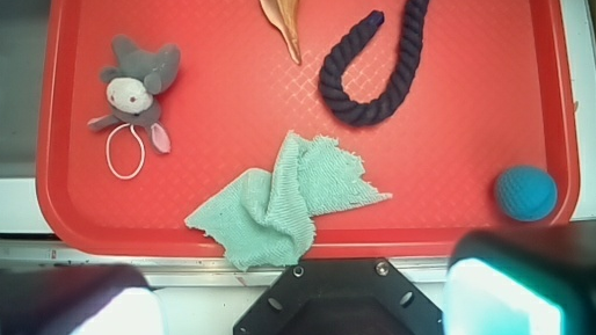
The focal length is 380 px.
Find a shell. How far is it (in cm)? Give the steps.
Pixel: (280, 4)
Edges: (262, 7), (297, 7)
Size in pixels = 297 - 262 = 35 px
Actual size ≈ 2.8 cm
Depth = focal length · actual size / size in pixels = 380 · 2.8 / 35 = 30.4 cm
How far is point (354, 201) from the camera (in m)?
0.28
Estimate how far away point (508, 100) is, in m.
0.30
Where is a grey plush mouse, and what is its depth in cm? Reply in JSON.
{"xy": [136, 80], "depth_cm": 27.4}
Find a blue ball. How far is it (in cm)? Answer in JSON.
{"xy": [524, 193], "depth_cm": 26.9}
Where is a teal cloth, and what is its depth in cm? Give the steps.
Pixel: (280, 203)
Edges: (226, 257), (352, 154)
Size in pixels = √((352 - 226)² + (257 - 154)²) = 163 px
Actual size ≈ 11.7 cm
Depth = focal length · actual size / size in pixels = 380 · 11.7 / 163 = 27.3 cm
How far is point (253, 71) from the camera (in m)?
0.30
